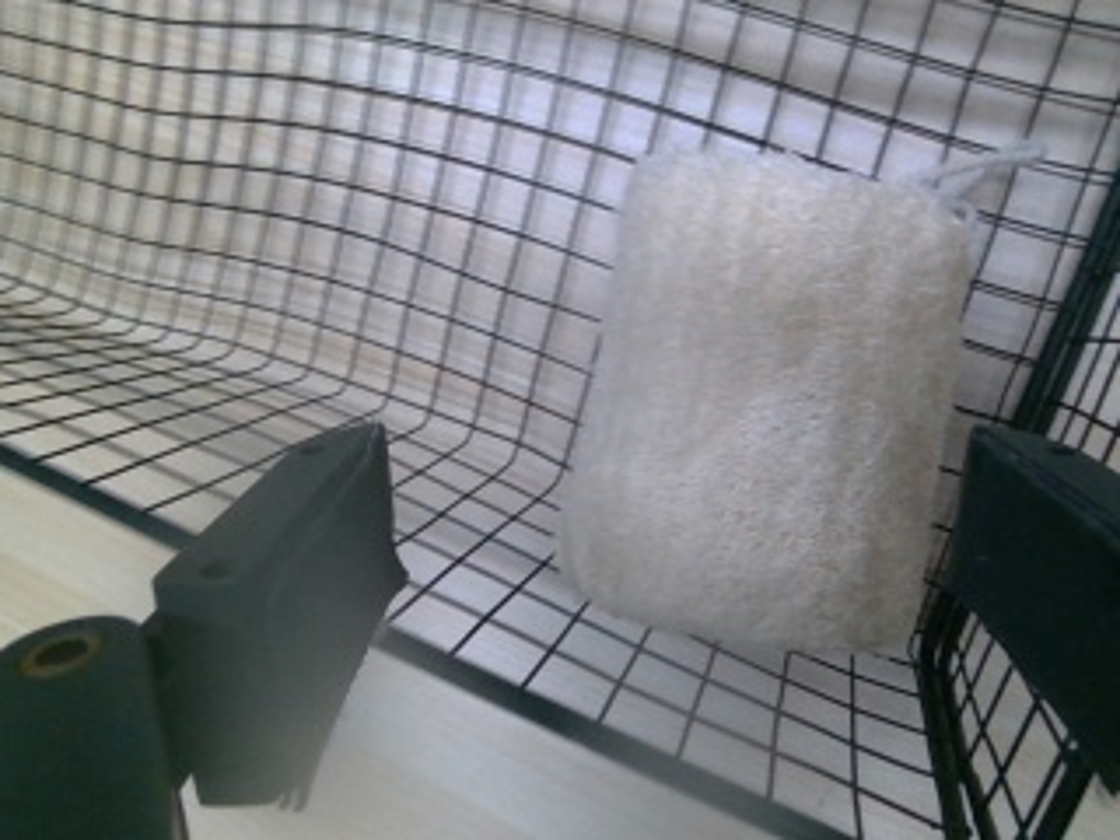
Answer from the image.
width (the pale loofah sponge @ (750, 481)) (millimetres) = 57
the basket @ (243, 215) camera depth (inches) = 8.5
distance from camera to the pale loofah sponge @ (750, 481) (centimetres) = 11.5
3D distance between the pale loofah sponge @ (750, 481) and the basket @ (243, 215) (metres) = 0.175
